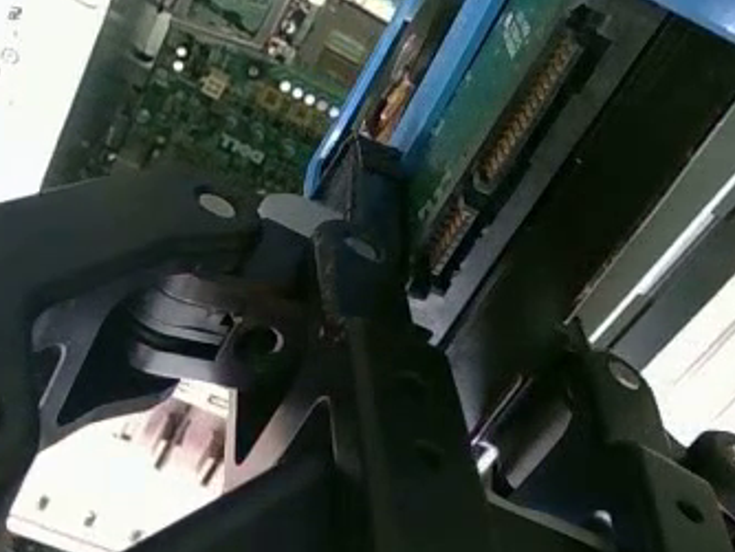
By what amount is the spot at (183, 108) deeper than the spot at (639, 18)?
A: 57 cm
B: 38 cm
B
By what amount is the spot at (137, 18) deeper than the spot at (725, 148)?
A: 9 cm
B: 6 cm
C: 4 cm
B
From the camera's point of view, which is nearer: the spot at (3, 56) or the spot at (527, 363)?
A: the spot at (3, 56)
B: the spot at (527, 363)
B
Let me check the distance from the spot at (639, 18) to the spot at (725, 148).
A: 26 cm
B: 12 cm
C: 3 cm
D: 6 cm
A
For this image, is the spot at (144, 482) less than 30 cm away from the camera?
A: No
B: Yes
A
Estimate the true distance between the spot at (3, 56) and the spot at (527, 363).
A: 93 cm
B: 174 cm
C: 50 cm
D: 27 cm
D
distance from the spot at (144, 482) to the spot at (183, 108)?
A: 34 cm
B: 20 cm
A
